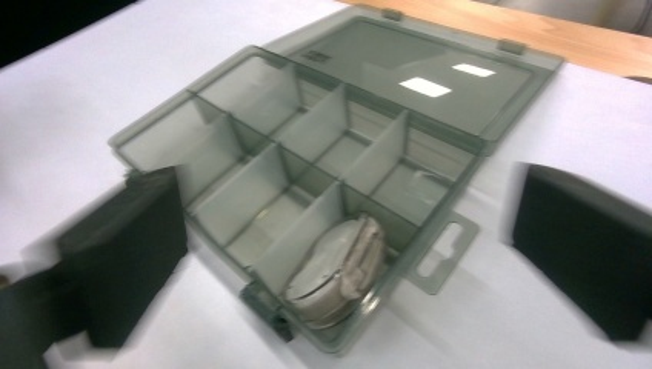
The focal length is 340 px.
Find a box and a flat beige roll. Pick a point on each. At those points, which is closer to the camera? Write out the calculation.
Box: pixel (308, 145), depth ≈ 22.2 cm
Flat beige roll: pixel (339, 272), depth ≈ 14.5 cm
Compare the depths: 14.5 < 22.2
Answer: flat beige roll
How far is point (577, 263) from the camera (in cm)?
6.5
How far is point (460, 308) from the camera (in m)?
0.168
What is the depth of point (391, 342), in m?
0.163
